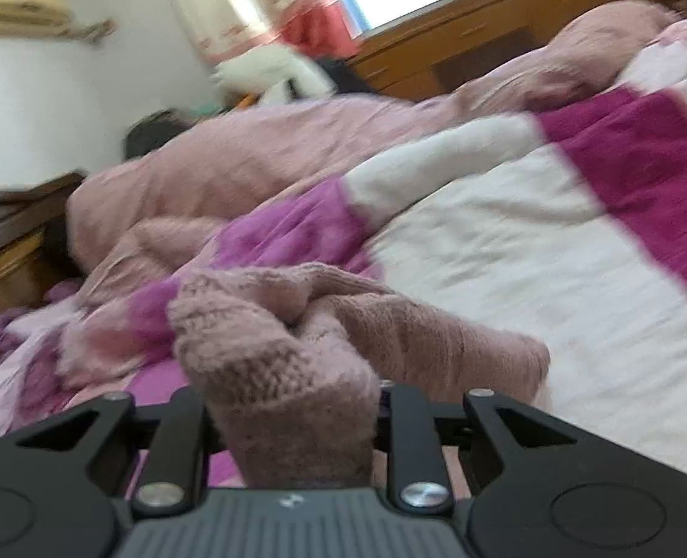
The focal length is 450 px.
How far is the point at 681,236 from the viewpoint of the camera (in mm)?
328

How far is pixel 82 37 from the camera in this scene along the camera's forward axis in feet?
7.269

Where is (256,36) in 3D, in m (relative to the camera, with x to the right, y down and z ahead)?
(-0.471, -1.390, 2.282)

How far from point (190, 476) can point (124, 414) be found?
26 millimetres

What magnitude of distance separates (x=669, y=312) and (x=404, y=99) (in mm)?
2090

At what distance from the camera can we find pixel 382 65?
2.106 m

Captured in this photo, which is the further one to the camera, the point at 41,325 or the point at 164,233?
the point at 41,325

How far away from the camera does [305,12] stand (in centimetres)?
209.8

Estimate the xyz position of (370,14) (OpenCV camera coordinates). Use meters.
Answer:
(0.202, -1.617, 2.441)

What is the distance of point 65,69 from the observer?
2.010 m

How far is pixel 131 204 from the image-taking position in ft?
3.446

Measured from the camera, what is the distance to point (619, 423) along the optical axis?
0.768 feet

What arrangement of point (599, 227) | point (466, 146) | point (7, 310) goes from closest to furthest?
point (599, 227)
point (466, 146)
point (7, 310)

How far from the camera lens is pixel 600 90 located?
0.610 meters

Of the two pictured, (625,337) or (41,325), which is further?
(41,325)

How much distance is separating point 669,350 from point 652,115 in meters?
0.323

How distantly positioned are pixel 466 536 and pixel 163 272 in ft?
3.011

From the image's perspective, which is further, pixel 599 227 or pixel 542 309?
pixel 599 227

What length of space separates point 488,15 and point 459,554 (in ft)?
7.966

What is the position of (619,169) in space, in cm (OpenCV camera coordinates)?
(31.4, -11.6, 42.9)

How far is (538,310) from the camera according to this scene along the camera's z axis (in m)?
0.361

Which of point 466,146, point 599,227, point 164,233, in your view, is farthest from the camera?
point 164,233

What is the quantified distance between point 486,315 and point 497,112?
386 millimetres
